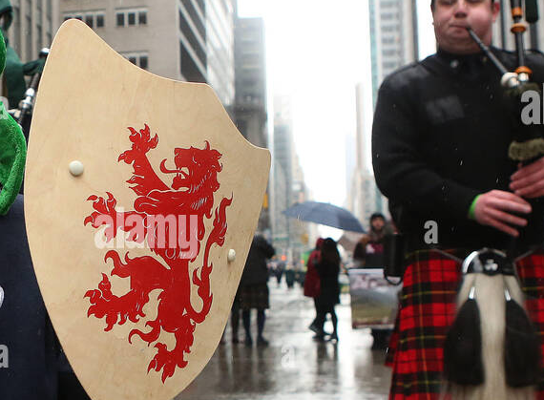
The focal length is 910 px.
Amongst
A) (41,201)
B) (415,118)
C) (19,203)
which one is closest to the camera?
(41,201)

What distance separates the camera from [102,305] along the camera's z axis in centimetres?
145

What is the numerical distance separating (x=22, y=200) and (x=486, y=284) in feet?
6.50

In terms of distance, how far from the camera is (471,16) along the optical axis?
3274 mm

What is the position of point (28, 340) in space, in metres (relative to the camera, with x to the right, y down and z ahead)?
(-0.41, 0.23, 1.48)

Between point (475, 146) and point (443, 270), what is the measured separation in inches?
17.4

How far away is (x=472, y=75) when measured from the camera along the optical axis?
3.32 meters

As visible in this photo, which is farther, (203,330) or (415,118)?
(415,118)

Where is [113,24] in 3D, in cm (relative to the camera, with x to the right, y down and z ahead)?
(-1269, -1397, 7309)

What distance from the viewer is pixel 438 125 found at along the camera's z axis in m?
3.29

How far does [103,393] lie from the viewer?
56.6 inches

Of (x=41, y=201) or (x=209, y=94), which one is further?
(x=209, y=94)

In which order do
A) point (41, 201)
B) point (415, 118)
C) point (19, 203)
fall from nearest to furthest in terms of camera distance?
point (41, 201)
point (19, 203)
point (415, 118)

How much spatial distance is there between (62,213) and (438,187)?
1.95 m

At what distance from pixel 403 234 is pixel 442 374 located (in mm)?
566

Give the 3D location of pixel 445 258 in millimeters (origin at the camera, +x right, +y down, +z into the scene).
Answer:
(603, 210, 3325)

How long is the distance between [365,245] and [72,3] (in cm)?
6370

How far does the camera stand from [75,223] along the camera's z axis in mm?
1424

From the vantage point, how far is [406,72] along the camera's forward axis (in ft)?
10.8

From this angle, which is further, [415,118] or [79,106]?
[415,118]

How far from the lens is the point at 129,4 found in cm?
7731

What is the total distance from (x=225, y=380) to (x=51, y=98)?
7.92 m

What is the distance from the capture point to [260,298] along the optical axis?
41.7 ft
